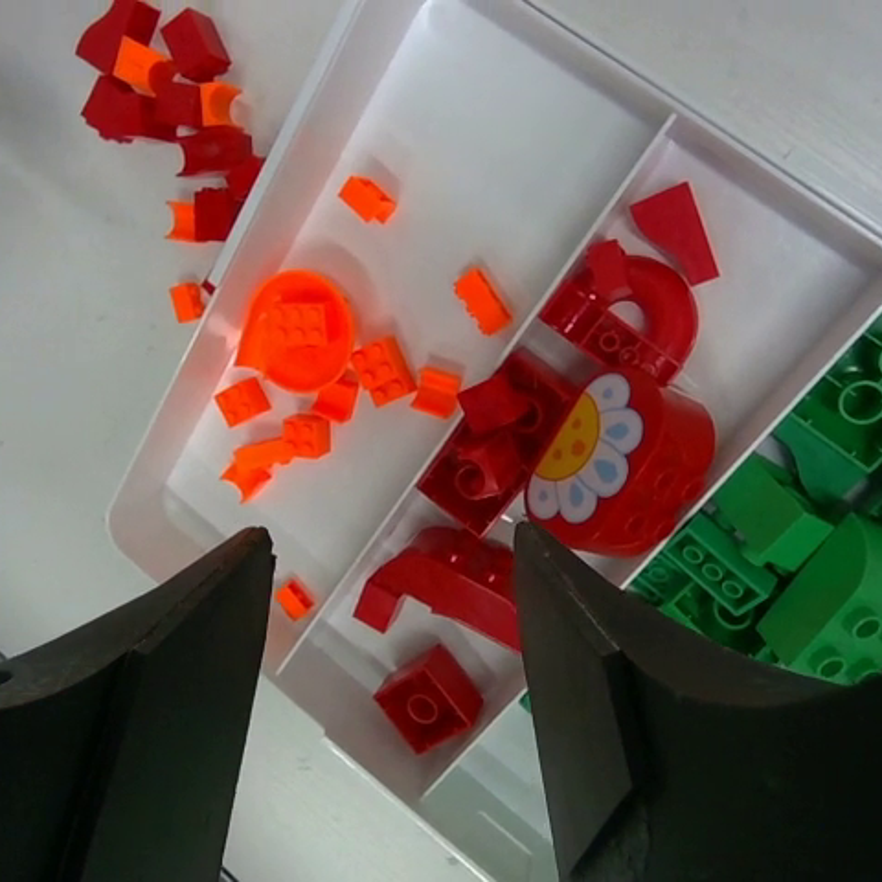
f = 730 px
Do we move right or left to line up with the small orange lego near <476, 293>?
Right

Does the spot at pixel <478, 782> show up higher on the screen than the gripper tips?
No

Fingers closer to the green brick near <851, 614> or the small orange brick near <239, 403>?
The green brick

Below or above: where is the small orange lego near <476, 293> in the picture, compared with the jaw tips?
Above

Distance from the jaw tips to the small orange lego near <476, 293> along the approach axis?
~133 millimeters

